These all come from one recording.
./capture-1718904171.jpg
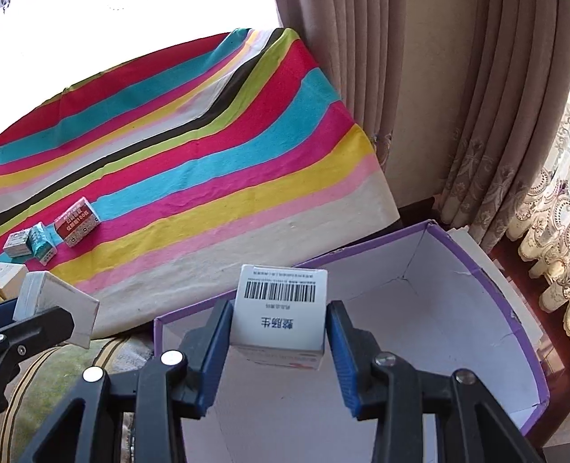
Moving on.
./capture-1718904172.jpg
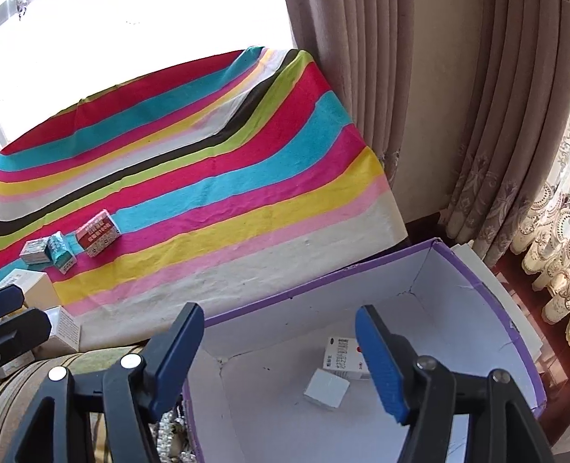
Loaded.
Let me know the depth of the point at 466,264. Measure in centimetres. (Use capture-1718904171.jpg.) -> 23.4 centimeters
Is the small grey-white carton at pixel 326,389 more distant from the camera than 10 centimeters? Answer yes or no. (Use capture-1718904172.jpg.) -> Yes
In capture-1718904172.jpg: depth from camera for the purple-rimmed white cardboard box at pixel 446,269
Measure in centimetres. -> 27.6 centimeters
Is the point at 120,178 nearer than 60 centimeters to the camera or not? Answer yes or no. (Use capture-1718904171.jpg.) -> Yes
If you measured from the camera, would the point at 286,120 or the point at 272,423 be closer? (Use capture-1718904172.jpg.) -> The point at 272,423
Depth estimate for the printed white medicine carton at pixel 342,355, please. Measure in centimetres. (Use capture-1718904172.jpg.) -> 27.6 centimeters
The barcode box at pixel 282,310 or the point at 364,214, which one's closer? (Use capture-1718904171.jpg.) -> The barcode box at pixel 282,310
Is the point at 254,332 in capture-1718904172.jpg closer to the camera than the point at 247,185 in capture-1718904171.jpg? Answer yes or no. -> Yes
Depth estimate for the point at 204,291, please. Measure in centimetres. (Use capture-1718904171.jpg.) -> 24.0 centimeters
